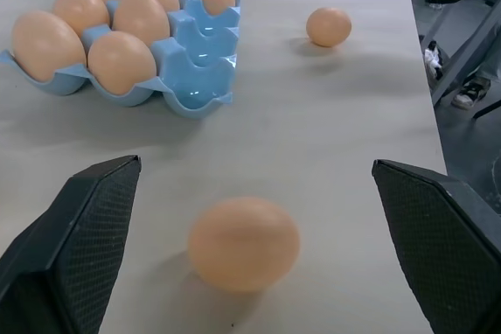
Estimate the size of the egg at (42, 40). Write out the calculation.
Actual span ~ 3.7 cm
Edges: (30, 12), (56, 69)
Apparent span = sqrt((56 - 30)**2 + (69 - 12)**2) = 63 px
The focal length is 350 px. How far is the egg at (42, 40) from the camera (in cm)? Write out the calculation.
Distance from the camera = focal length * actual span / apparent span = 350 * 3.7 / 63 = 20.6 cm
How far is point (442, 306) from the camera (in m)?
0.069
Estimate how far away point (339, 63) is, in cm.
33.7
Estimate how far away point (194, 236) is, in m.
0.142
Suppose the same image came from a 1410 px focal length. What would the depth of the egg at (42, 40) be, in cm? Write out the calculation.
Distance from the camera = focal length * actual span / apparent span = 1410 * 3.7 / 63 = 82.8 cm
